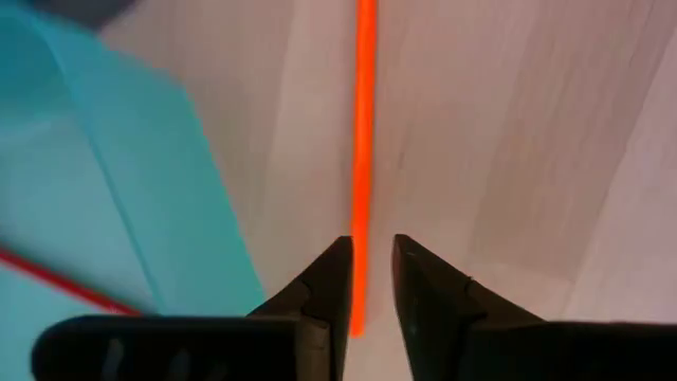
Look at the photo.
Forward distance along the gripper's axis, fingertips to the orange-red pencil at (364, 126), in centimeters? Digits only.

5.0

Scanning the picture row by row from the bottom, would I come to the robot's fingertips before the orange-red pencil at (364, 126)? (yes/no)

Yes.

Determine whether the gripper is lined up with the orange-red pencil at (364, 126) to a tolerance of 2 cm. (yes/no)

No.

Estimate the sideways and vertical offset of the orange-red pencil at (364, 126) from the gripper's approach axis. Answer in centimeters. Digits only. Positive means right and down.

[-0.1, -3.3]

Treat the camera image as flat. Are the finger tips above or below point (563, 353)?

Above.

